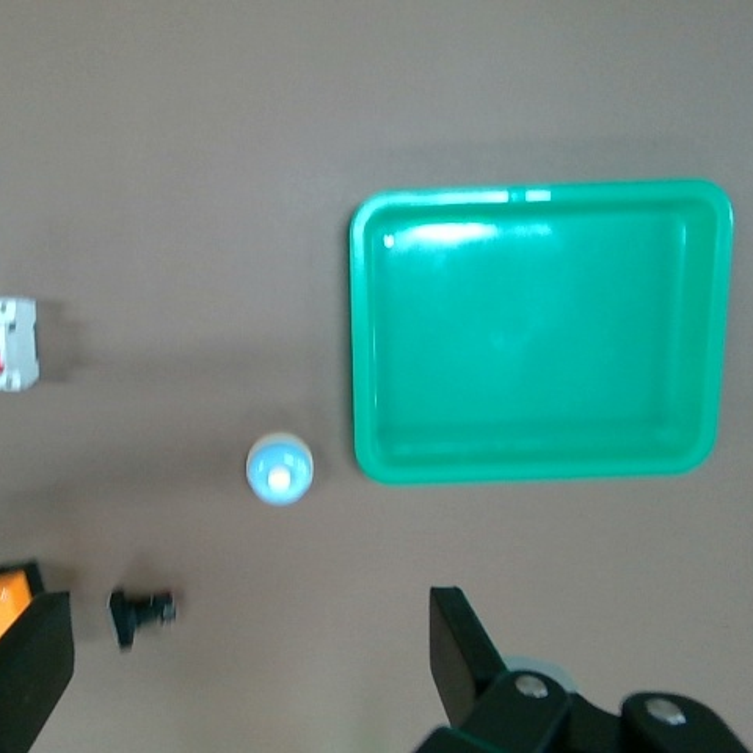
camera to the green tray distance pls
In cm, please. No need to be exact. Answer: 57
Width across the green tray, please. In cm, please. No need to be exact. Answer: 33
